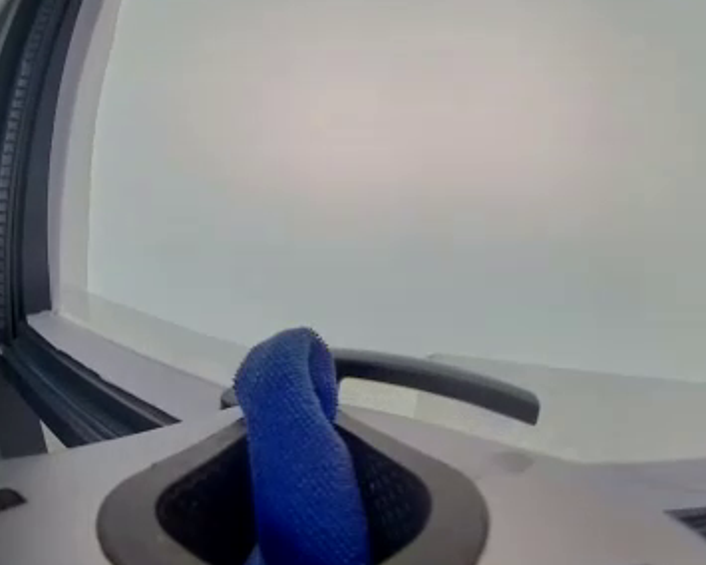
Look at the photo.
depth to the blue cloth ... 66 millimetres.
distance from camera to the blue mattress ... Not in the image.
